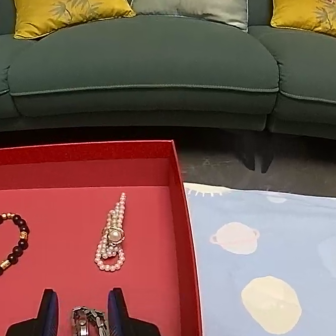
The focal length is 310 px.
(1) How far apart, point to point, are the metal watch seen at (94, 335) and the point at (60, 81)? Round it.
Solution: About 68 cm
(2) The point at (21, 128) is less than 200 cm from camera, true? (yes/no)
Solution: Yes
(3) which of the metal watch seen at (94, 335) and the point at (196, 67) does the camera see from farther away
Solution: The point at (196, 67)
(4) Find the depth of the point at (60, 81). Round it.
Solution: About 72 cm
(5) please estimate depth for the point at (176, 326)
Round it.
Solution: About 18 cm
